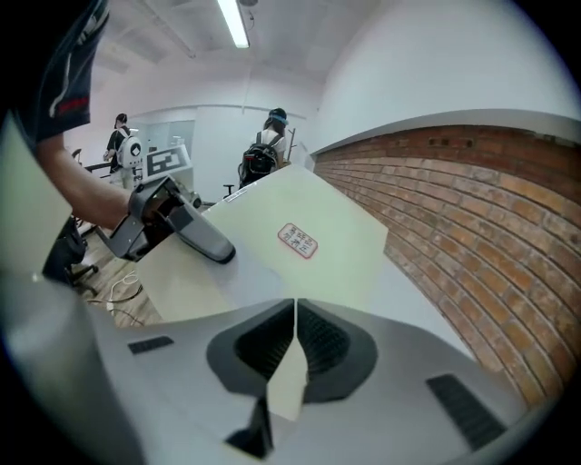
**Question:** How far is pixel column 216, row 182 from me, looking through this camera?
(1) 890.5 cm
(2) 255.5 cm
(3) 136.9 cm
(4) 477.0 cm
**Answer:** (2)

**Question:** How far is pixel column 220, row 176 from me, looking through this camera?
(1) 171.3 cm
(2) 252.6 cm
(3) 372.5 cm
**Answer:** (2)

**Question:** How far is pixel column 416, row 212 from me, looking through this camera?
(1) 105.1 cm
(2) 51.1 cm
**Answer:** (2)

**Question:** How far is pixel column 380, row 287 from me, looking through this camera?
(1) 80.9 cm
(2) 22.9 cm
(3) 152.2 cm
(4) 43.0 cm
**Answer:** (4)

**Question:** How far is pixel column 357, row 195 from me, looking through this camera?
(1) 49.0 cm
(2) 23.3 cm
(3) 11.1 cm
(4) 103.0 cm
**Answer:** (4)

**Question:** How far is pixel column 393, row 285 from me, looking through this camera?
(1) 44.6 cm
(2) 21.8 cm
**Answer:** (1)

